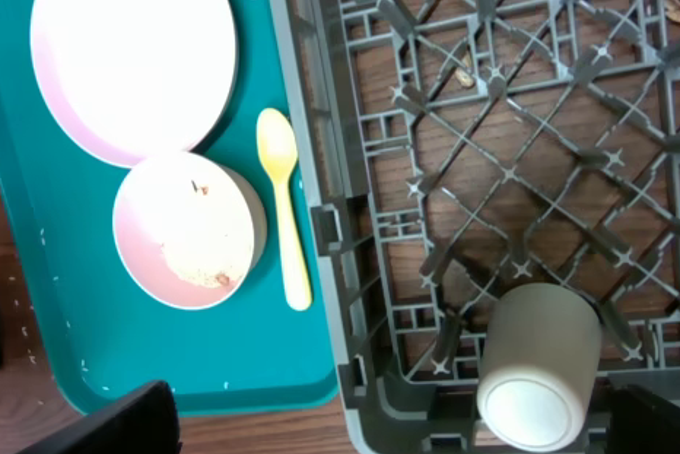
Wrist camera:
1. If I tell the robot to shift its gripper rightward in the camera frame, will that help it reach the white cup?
yes
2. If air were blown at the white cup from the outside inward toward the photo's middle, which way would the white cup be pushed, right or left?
left
